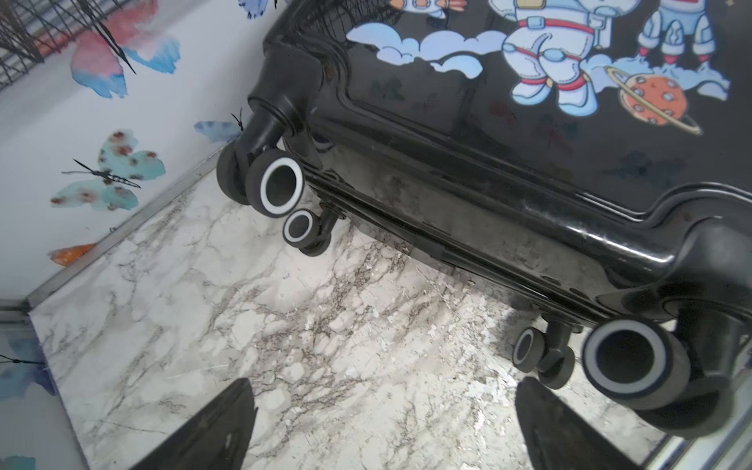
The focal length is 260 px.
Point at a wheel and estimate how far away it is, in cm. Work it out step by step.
Position in the image: (635, 361)
Opposite edges: (612, 399), (659, 326)
Size in pixels = sqrt((659 - 612)^2 + (399 - 326)^2) = 87 px
True size ≈ 5.2 cm
Distance from the camera = focal length * true size / size in pixels = 260 * 5.2 / 87 = 15.5 cm
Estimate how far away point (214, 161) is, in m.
0.457
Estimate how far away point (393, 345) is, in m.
0.370
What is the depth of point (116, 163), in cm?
38.5
